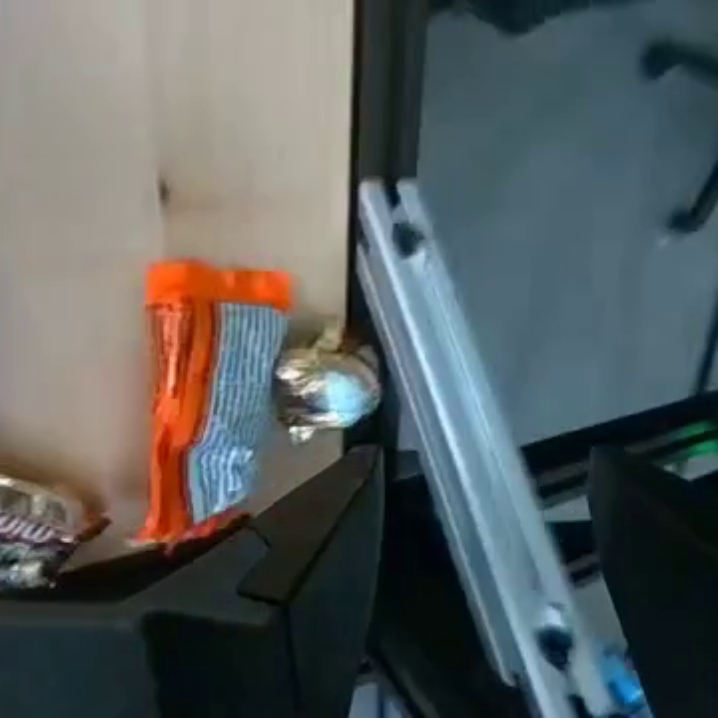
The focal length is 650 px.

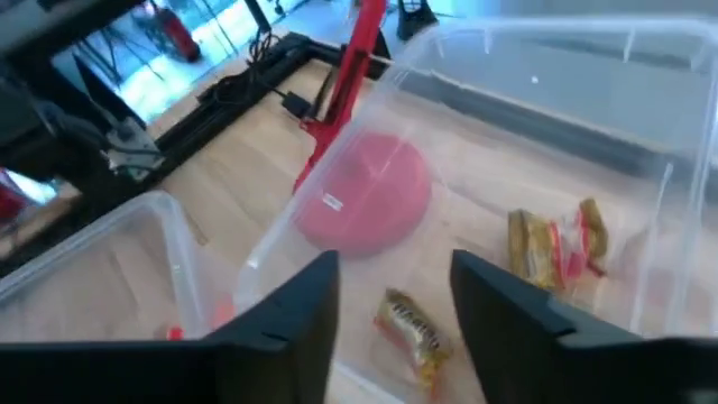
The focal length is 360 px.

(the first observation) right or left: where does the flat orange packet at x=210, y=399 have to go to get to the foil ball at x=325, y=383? Right
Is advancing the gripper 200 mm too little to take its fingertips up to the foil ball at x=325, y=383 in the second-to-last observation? No
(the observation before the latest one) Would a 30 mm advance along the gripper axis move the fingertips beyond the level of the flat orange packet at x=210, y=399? No
